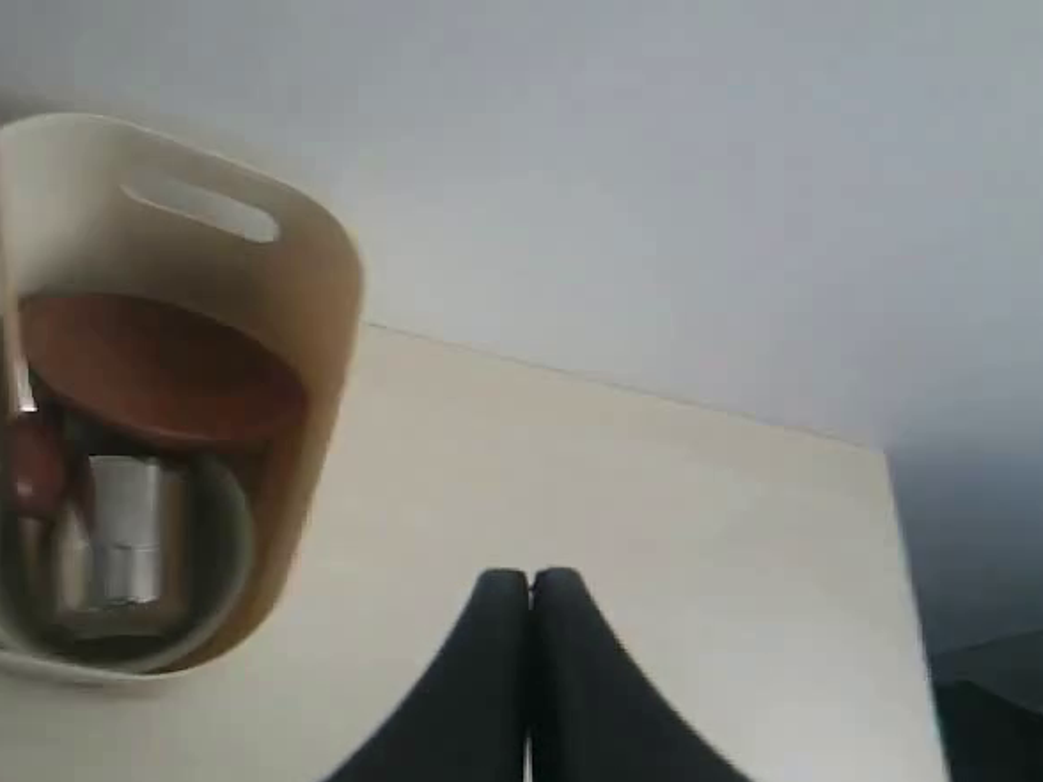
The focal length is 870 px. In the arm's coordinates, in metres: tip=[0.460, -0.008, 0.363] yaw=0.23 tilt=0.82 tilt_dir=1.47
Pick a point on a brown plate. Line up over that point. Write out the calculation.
Brown plate: at (164, 373)
Spot straight below the gripper: (254, 730)
Error right in the image ≈ -0.072 m
Error up in the image ≈ 0.172 m
Image right, in the arm's axes = (cos(yaw), sin(yaw)) = (cos(0.23), sin(0.23)) = (0.974, 0.228)
Image up, in the arm's axes = (-sin(yaw), cos(yaw)) = (-0.228, 0.974)
Move = error right · image right + error up · image up = -0.072 · (0.974, 0.228) + 0.172 · (-0.228, 0.974) = (-0.109, 0.151) m
New position = tip + move = (0.460, -0.008) + (-0.109, 0.151) = (0.351, 0.143) m
Length of the move = √((-0.109)² + 0.151²) = 0.186 m
Lined up already (within 0.02 m)? 0.186 ≥ 0.02, so no
